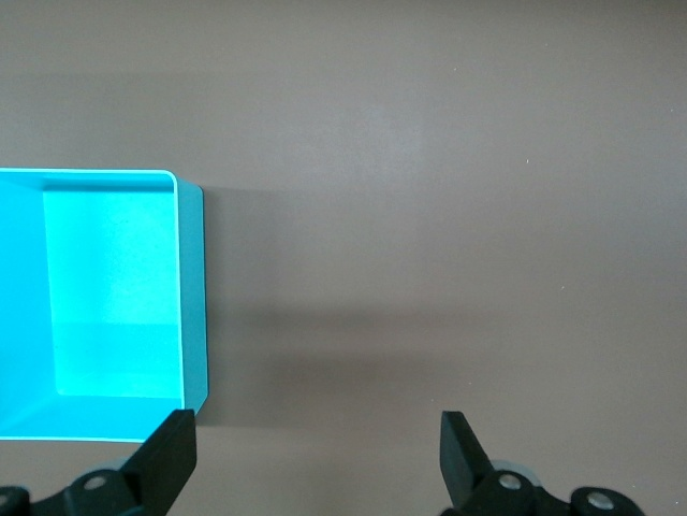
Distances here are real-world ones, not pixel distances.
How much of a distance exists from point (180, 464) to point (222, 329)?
46.1 centimetres

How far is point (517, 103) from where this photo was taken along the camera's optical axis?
53.4 centimetres

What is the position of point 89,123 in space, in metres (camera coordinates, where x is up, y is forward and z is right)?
(0.187, 0.553, -0.345)

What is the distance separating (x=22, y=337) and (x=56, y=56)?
0.371 meters

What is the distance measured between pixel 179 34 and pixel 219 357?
43.4 centimetres

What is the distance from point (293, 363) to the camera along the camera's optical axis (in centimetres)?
58.5

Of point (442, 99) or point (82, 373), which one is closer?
point (442, 99)

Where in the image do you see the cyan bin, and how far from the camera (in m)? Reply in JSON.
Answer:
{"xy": [191, 291], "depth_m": 0.513}

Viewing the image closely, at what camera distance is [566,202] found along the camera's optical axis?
0.547 m

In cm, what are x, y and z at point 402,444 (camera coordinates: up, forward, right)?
(-26.1, 59.5, 7.9)

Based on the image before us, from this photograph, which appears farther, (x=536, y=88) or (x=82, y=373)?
(x=82, y=373)

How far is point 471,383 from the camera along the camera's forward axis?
0.581m

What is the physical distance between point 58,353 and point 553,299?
2.302 feet

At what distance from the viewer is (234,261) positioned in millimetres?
570

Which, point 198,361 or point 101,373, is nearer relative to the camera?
point 198,361

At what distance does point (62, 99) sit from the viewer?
55.1 cm

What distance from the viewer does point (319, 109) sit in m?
0.542

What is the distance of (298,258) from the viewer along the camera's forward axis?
56.7 centimetres
